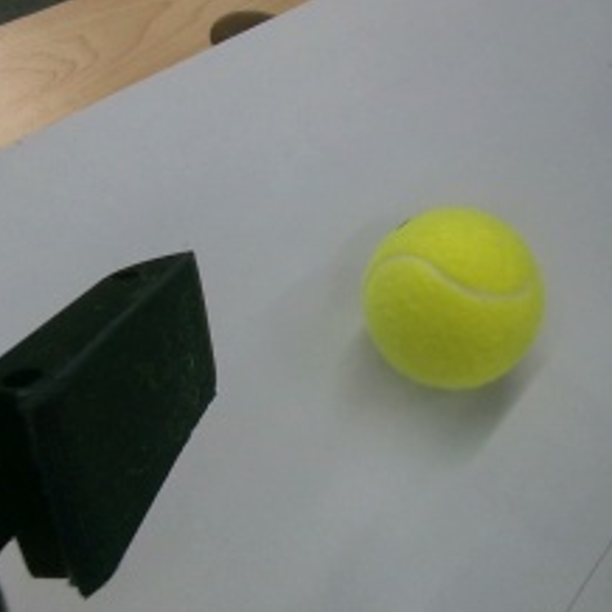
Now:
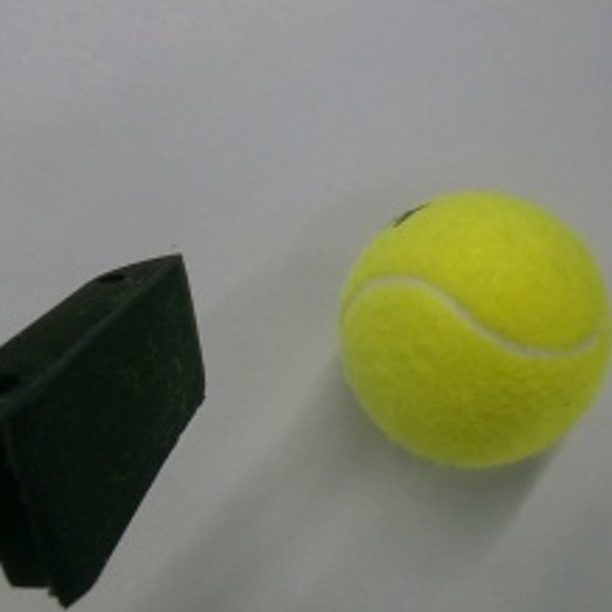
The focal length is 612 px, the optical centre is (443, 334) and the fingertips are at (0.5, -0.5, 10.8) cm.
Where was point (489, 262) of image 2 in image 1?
[454, 242]
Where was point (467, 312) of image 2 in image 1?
[440, 272]
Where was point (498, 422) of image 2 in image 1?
[463, 343]
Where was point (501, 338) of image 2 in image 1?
[462, 287]
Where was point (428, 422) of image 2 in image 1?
[419, 346]
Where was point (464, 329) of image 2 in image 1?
[439, 282]
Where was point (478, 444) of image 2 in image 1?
[453, 361]
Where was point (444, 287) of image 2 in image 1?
[426, 258]
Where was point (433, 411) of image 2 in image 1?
[423, 336]
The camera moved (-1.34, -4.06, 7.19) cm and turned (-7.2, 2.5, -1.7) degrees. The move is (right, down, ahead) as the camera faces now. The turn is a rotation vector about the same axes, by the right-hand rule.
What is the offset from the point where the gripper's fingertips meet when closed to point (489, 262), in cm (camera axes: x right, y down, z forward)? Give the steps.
In image 1: (454, 242)
Lens distortion: small
With the camera's turn undone = (454, 242) rotated by (7.2, -2.5, 1.7) degrees = (431, 161)
Parallax in y = 161 - 262 = -101 px
Pixels from centre = 161 - 334 = -173 px
Depth = (focal length * move down - pixels from centre * move ahead) / parallax = (612 * (-4.06) - (-173) * 7.19) / (-101) = (-2484.72 - (-1243.87)) / (-101) = -1240.85 / (-101) = 12.3 cm
Right of the camera = (x - centre x) * depth / focal length = (489 - 443) * 12.3 / 612 = 0.9 cm
Down from the camera = (y - centre y) * depth / focal length = (262 - 334) * 12.3 / 612 = -1.4 cm
From the fingertips = (right, down, depth) - fingertips = (0.9, -1.4, 12.3) - (0.5, -0.5, 10.8) = (0.4, -0.9, 1.5) cm
Would the fingertips close on that exact spot? no
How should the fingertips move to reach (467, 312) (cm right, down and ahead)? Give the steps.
In image 1: (440, 272)
Lens distortion: small
With the camera's turn undone = (440, 272) rotated by (7.2, -2.5, 1.7) degrees = (416, 192)
Parallax in y = 192 - 312 = -120 px
Pixels from centre = 192 - 334 = -142 px
Depth = (focal length * move down - pixels from centre * move ahead) / parallax = (612 * (-4.06) - (-142) * 7.19) / (-120) = (-2484.72 - (-1020.98)) / (-120) = -1463.74 / (-120) = 12.2 cm
Right of the camera = (x - centre x) * depth / focal length = (467 - 443) * 12.2 / 612 = 0.5 cm
Down from the camera = (y - centre y) * depth / focal length = (312 - 334) * 12.2 / 612 = -0.4 cm
From the fingertips = (right, down, depth) - fingertips = (0.5, -0.4, 12.2) - (0.5, -0.5, 10.8) = (0.0, 0.1, 1.4) cm
Would the fingertips close on that exact spot? maybe
